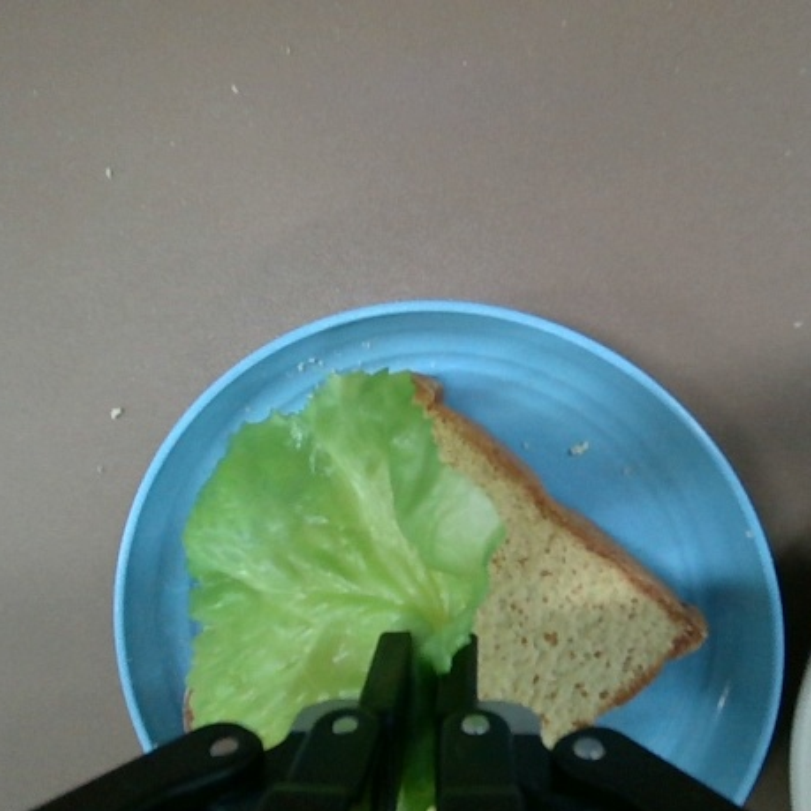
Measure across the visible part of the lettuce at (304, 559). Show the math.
True size ≈ 7.7 cm
Endpoints: (192, 608), (476, 486)
Apparent size = √((476 - 192)² + (608 - 486)²) = 309 px
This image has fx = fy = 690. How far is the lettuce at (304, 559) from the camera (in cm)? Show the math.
Depth = focal length · true size / apparent size = 690 · 7.7 / 309 = 17.2 cm
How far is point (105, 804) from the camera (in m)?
0.097
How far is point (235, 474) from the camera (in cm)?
16.7
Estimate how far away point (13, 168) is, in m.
0.234
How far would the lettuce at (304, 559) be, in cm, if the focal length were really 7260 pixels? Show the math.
Depth = focal length · true size / apparent size = 7260 · 7.7 / 309 = 180.9 cm
